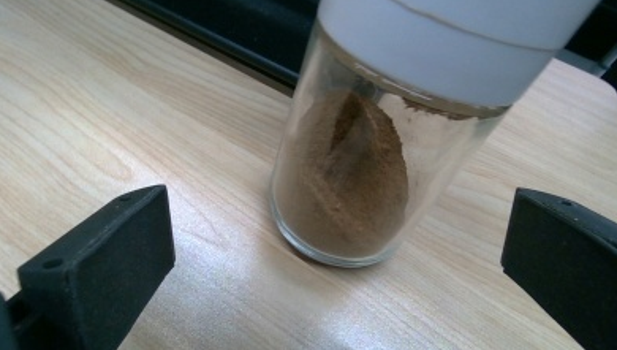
1. In this picture, how far from the camera is the spot at (x=382, y=132)?
Roughly 0.087 m.
2. Give the depth of the spot at (x=426, y=79) relative to the camera.
Roughly 0.074 m.
3. Is it the case that the spot at (x=556, y=273) lies farther from the camera than the spot at (x=154, y=22)?
No.
4. Give me the range from the camera to the spot at (x=125, y=163).
Roughly 0.144 m.
5. From where the camera sits, does the spot at (x=432, y=70) lie nearer than the spot at (x=464, y=327)?
Yes.
